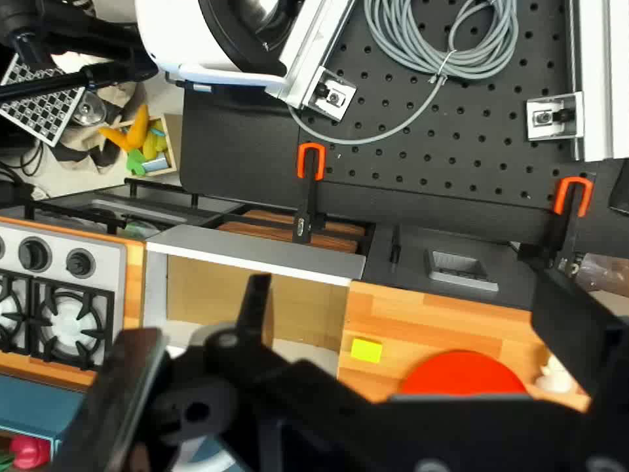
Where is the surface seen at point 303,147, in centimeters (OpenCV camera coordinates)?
(-1.2, -9.5, 51.8)

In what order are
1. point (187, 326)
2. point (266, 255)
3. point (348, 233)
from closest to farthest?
1. point (266, 255)
2. point (187, 326)
3. point (348, 233)

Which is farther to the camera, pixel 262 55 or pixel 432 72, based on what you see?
pixel 432 72

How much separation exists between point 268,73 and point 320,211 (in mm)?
168

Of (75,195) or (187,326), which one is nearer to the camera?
(187,326)

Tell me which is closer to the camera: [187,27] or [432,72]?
[187,27]

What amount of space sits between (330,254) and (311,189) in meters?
0.323

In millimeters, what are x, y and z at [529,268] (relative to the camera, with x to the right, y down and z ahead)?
(403, 61, 894)

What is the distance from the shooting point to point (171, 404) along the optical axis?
0.110m

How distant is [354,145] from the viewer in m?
0.515

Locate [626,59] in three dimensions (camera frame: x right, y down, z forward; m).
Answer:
(0.282, -0.160, 0.430)

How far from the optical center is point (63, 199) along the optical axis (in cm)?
106.8

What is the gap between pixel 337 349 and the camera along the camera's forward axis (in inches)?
32.88

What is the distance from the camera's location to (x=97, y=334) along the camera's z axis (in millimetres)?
801

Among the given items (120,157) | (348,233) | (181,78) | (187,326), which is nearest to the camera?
(181,78)

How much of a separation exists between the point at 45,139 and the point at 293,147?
102.5cm

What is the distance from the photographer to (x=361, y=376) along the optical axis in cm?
73.3

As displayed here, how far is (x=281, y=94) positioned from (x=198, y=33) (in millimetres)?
104

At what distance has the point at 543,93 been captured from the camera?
1.554 ft

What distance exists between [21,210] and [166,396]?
3.015 feet

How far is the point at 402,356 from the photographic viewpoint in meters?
0.714

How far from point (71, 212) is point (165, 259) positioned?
0.200 m

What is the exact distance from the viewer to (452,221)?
1.700 feet
